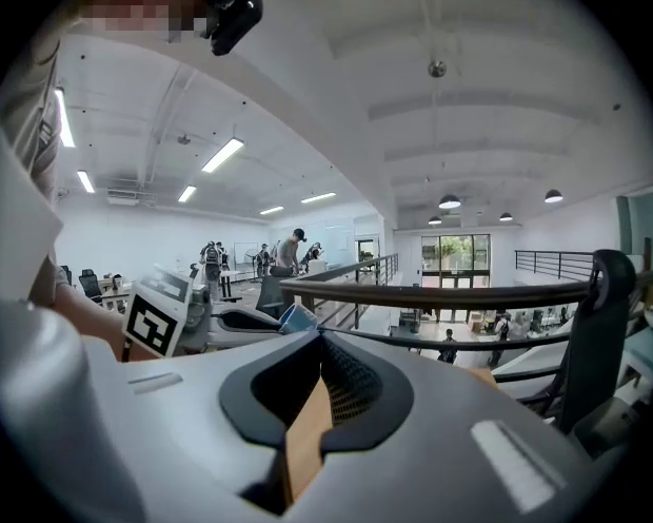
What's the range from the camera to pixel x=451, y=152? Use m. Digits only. 3.027
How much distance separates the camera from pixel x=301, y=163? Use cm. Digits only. 415.8
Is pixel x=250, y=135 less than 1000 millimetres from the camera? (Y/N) N
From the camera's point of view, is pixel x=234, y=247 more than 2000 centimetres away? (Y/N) N
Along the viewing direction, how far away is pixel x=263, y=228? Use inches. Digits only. 284.8
